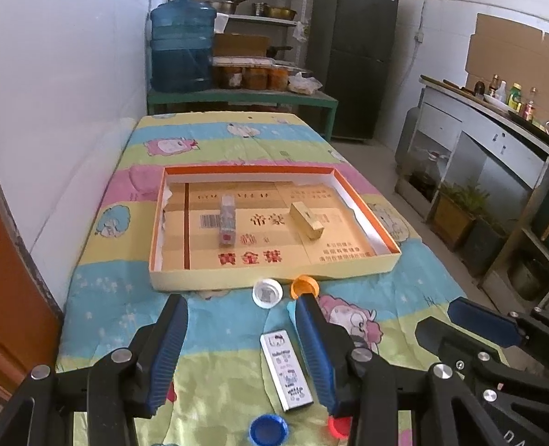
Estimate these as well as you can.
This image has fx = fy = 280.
* **3D dist pixel column 55, row 117 to pixel column 65, row 121:** 3 centimeters
* **3D dist pixel column 161, row 281 to pixel column 368, row 89:** 237 centimeters
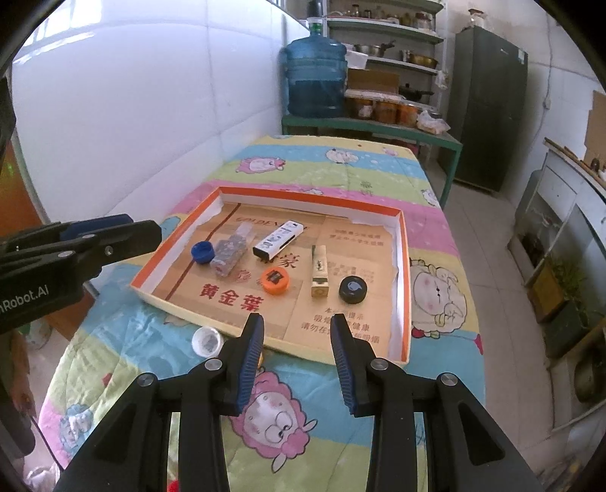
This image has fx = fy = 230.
* **3D dist pixel column 255, row 395 to pixel column 413, row 358:** 15 centimeters
* **3D dist pixel column 161, row 332 to pixel column 235, row 179:** 35 centimeters
